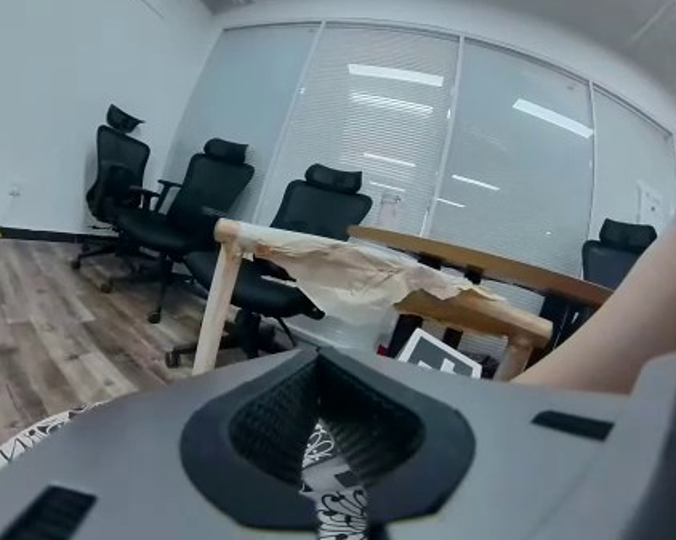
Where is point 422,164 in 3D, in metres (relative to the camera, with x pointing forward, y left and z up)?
(1.308, -0.508, 0.604)

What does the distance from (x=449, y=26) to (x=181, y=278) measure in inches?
102.01

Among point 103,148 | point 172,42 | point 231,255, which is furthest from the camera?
point 172,42

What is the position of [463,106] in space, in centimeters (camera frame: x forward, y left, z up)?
(121.4, -81.3, 96.8)

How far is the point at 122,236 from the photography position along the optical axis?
134.6 cm

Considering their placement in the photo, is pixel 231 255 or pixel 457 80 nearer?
pixel 231 255

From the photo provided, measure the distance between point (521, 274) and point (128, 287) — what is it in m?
1.76

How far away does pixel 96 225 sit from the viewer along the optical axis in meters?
1.42

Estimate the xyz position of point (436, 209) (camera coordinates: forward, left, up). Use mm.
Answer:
(1325, -571, 333)

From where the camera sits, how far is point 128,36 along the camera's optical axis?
2.897 ft

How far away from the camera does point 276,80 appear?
1.40 m

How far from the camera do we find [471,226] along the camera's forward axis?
130.2cm

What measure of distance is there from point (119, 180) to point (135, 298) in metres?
0.91

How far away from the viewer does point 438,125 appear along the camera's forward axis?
126.1 centimetres

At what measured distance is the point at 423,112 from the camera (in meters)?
1.26

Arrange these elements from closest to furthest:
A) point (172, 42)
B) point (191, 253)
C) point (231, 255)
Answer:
point (231, 255) → point (191, 253) → point (172, 42)

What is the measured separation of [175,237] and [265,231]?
1.07 meters

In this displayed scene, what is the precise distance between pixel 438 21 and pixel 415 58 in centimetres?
42.6

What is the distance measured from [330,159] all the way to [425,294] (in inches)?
52.96

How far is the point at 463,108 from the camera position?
3.991ft

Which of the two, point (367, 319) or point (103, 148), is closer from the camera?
point (367, 319)

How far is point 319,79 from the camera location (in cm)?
134.5

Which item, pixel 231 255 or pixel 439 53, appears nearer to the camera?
pixel 231 255
